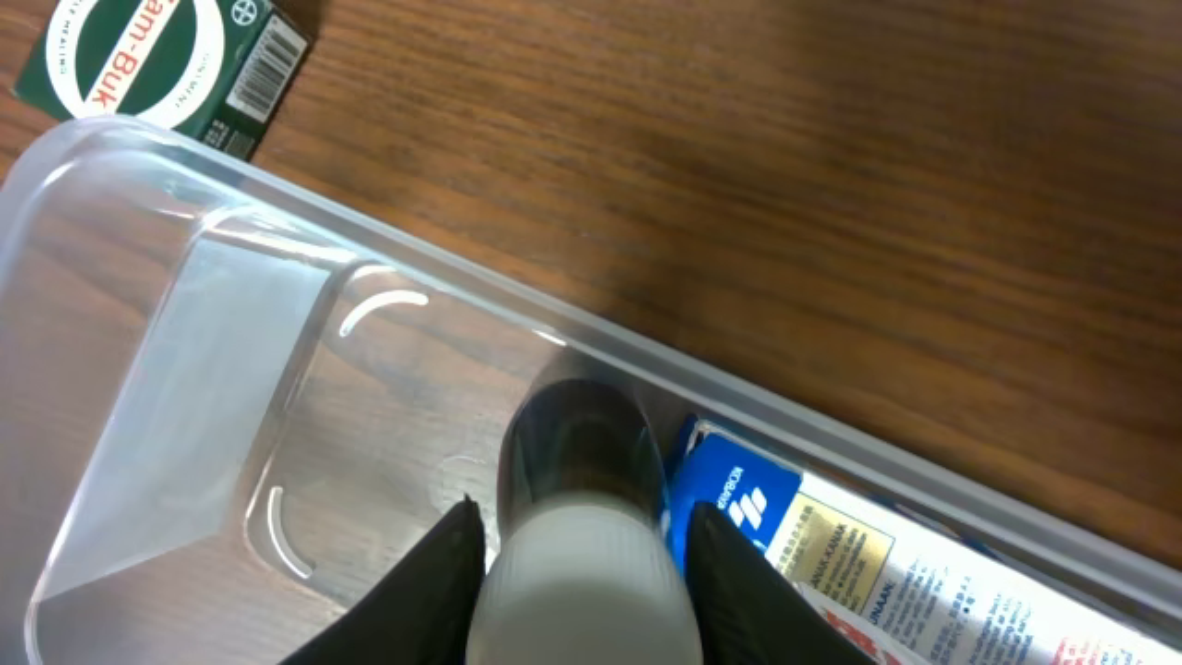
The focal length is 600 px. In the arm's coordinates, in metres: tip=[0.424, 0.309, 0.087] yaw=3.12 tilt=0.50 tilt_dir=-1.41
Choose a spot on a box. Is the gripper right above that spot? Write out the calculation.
Box: at (187, 63)
Spot straight below the gripper: (584, 550)
Gap right in the image ≈ -0.126 m
Gap up in the image ≈ 0.117 m
Image right, in the arm's axes = (cos(yaw), sin(yaw)) = (cos(3.12), sin(3.12)) = (-1.000, 0.022)
Image up, in the arm's axes = (-sin(yaw), cos(yaw)) = (-0.022, -1.000)
Move = gap right * image right + gap up * image up = -0.126 * (-1.000, 0.022) + 0.117 * (-0.022, -1.000) = (0.123, -0.120) m
New position = tip + move = (0.424, 0.309) + (0.123, -0.120) = (0.547, 0.189) m
Distance to move = sqrt(0.123^2 + (-0.120)^2) = 0.172 m
Lined up (within 0.02 m)? 0.172 >= 0.02, so no
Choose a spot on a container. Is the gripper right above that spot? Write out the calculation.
Container: at (272, 368)
Spot straight below the gripper: (584, 550)
Gap right in the image ≈ -0.114 m
Gap up in the image ≈ 0.027 m
Image right, in the arm's axes = (cos(yaw), sin(yaw)) = (cos(3.12), sin(3.12)) = (-1.000, 0.022)
Image up, in the arm's axes = (-sin(yaw), cos(yaw)) = (-0.022, -1.000)
Move = gap right * image right + gap up * image up = -0.114 * (-1.000, 0.022) + 0.027 * (-0.022, -1.000) = (0.113, -0.030) m
New position = tip + move = (0.424, 0.309) + (0.113, -0.030) = (0.537, 0.279) m
Distance to move = sqrt(0.113^2 + (-0.030)^2) = 0.117 m
Lined up (within 0.02 m)? 0.117 >= 0.02, so no
